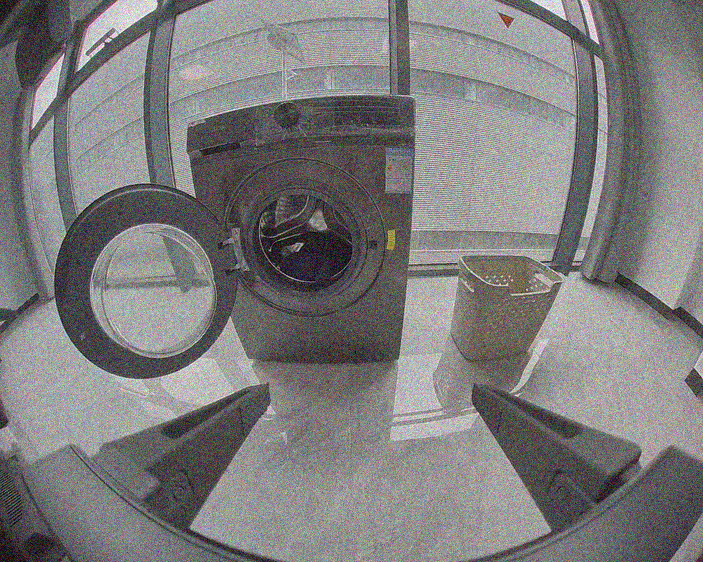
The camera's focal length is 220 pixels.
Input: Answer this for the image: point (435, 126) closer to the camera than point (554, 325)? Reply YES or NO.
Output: NO.
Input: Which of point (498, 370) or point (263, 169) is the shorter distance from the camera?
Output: Should be point (263, 169).
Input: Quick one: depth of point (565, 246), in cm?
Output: Close to 128.6 centimetres.
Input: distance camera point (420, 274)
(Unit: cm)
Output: Maybe 139.4 centimetres.
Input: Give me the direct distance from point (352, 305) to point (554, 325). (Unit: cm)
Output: That's roughly 108.3 centimetres.
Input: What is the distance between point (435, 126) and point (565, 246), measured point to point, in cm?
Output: About 144.7 centimetres, straight-line.
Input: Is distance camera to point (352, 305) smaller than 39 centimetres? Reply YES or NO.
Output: NO.
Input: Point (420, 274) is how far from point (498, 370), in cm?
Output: Roughly 81.3 centimetres.
